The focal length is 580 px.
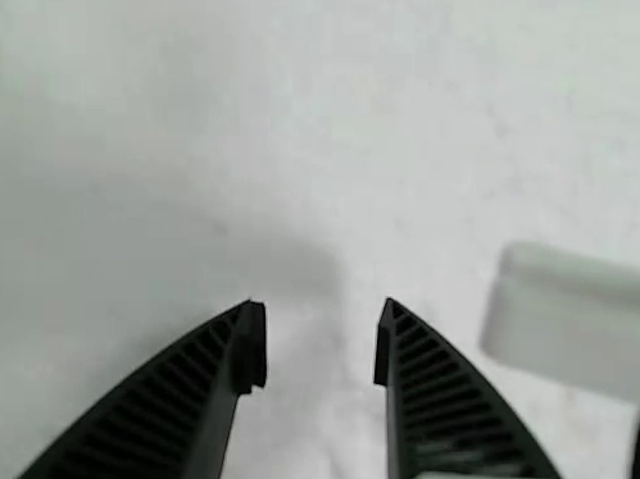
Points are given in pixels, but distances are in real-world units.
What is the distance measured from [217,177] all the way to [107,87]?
1.37 inches

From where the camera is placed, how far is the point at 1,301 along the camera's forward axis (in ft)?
0.478

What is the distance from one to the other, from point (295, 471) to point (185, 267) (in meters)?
0.066

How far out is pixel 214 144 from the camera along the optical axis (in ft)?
0.485

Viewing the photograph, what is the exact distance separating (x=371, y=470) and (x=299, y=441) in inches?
0.89

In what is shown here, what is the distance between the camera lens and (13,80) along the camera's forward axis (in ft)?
0.454

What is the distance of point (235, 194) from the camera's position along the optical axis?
0.150m

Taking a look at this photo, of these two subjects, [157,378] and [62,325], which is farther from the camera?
[62,325]

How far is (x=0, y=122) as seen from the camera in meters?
0.139

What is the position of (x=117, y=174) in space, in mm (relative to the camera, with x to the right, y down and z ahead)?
(-52, -16, 145)

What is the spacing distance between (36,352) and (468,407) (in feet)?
0.365

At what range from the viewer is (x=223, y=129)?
0.147 metres

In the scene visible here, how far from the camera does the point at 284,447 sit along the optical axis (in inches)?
6.38

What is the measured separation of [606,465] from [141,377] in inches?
5.61

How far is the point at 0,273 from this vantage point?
0.145 metres

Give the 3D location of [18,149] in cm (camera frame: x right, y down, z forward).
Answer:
(-7.5, -2.2, 14.1)

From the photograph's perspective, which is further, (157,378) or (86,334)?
(86,334)

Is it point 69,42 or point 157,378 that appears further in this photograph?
point 69,42

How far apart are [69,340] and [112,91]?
0.065 m

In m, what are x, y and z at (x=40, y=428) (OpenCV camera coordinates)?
(-0.075, 0.051, 0.152)

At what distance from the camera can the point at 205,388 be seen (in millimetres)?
107
